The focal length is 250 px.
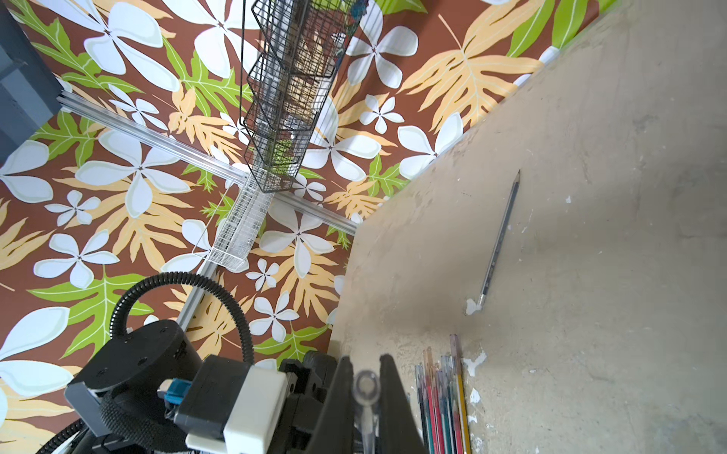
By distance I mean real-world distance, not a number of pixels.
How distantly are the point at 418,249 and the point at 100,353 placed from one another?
454mm

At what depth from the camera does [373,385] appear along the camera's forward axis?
0.258 feet

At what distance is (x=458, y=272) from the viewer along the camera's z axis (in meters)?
0.39

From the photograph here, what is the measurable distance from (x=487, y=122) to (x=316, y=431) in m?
0.52

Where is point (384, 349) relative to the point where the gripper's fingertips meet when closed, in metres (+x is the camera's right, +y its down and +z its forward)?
(0.043, 0.176, 0.408)

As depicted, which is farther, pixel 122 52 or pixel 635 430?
pixel 122 52

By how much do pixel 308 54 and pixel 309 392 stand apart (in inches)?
20.23

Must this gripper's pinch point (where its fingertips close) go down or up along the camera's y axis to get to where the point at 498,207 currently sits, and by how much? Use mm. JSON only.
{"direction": "up", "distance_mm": 76}

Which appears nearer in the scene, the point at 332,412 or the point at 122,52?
the point at 332,412

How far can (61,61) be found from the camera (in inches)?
24.62

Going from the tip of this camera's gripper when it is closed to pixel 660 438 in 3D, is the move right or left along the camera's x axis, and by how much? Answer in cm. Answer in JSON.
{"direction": "right", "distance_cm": 19.8}

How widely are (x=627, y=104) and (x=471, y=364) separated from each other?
0.31 metres

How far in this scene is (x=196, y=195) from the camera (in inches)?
32.17

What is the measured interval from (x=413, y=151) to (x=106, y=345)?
606 millimetres

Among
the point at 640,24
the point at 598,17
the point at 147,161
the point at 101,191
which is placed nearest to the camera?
the point at 640,24

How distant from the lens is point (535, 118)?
365 mm

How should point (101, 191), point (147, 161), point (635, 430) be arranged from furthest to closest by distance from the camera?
1. point (147, 161)
2. point (101, 191)
3. point (635, 430)

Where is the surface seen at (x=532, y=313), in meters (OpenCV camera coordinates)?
(0.182, 0.087, 0.271)

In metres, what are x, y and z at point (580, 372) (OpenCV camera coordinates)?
(0.188, 0.117, 0.218)

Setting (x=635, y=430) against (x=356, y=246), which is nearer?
(x=635, y=430)

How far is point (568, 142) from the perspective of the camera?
30.3 cm

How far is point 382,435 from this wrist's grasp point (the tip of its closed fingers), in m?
0.03

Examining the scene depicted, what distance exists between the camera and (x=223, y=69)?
550mm

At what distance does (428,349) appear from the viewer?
394 millimetres

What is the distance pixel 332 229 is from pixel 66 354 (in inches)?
29.43

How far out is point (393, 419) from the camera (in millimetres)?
66

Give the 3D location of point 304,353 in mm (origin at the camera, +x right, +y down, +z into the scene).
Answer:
(-181, 377, 811)
